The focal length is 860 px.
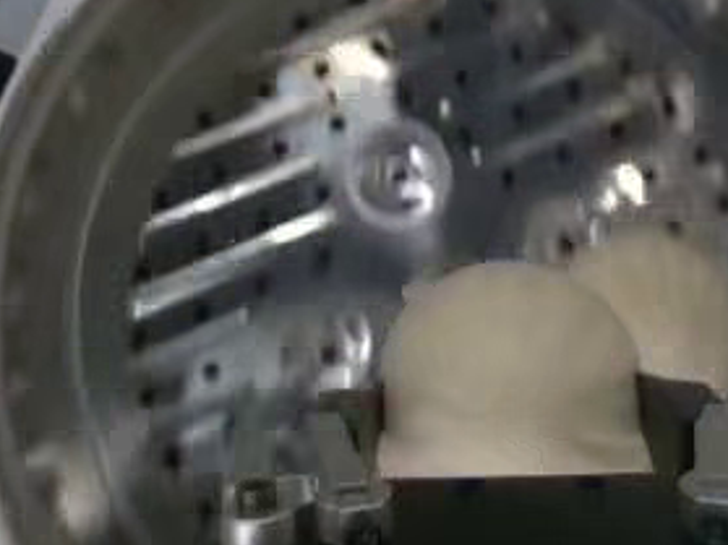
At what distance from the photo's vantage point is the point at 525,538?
15.3cm

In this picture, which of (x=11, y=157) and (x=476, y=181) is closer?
(x=11, y=157)

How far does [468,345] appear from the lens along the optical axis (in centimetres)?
23.1

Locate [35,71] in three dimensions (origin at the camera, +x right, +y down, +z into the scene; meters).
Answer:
(-0.102, -0.063, 0.283)

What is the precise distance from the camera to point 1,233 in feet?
0.923

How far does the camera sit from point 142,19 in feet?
0.991

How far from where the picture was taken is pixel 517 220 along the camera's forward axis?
0.335 meters

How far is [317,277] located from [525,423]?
5.34 inches

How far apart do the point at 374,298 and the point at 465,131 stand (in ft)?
0.247

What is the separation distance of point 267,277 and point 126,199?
0.061 metres

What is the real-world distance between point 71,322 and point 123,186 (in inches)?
2.13

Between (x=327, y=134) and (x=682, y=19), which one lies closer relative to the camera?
(x=682, y=19)

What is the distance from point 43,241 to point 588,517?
0.728 ft

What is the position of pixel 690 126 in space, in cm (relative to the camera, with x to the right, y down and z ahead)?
(12.9, -5.8, 32.3)

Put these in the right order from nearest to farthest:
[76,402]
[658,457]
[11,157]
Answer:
[658,457] → [11,157] → [76,402]

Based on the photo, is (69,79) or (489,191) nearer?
(69,79)

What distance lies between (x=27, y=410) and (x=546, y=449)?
16.5cm

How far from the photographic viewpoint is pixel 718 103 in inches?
12.22

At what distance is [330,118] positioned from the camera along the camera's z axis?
0.346 m

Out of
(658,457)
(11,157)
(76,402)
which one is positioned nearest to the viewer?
(658,457)

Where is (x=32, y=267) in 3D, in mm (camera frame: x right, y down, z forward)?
(-108, -2, 303)

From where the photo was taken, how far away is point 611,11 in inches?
12.64

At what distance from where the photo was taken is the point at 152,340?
0.342m
